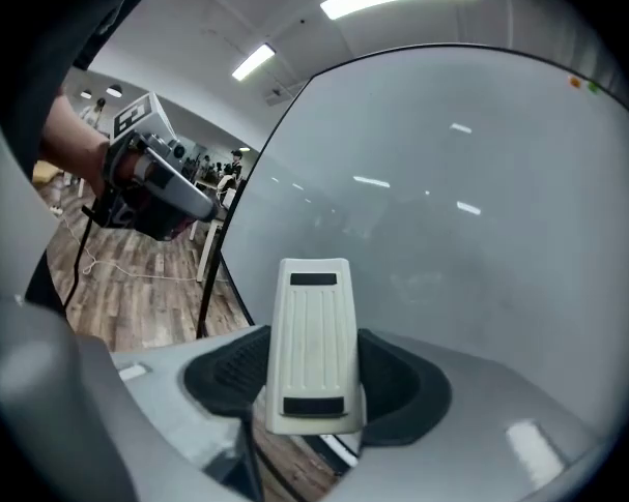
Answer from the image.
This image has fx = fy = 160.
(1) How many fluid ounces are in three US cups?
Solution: Three US cups contain 24 US fluid ounces.
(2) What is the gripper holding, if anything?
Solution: It is holding a pale, ridged rectangular object with a dark strip near each end, which looks like a whiteboard eraser.
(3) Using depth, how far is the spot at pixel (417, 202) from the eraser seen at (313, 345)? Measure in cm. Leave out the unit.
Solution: 20.3
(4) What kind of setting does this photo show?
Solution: It shows an indoor room like an office or workshop, with a large whiteboard and bright ceiling lights.
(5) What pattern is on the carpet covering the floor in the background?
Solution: The floor isn't carpeted; it has a wood-plank look.
